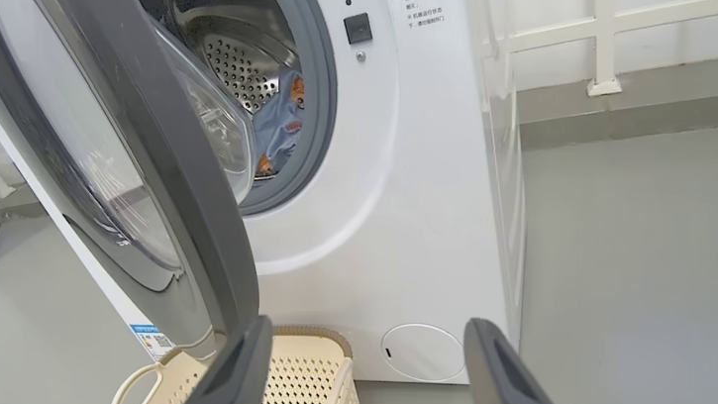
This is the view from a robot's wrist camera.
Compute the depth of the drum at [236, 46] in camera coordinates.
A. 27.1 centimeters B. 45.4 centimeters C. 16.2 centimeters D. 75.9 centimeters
D
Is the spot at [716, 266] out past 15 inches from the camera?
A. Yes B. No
A
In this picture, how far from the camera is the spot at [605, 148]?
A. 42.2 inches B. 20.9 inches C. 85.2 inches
A
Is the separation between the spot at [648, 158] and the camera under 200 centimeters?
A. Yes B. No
A
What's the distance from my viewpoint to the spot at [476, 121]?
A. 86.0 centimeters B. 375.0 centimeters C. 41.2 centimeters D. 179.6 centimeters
C
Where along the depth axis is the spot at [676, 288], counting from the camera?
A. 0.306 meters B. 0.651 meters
B
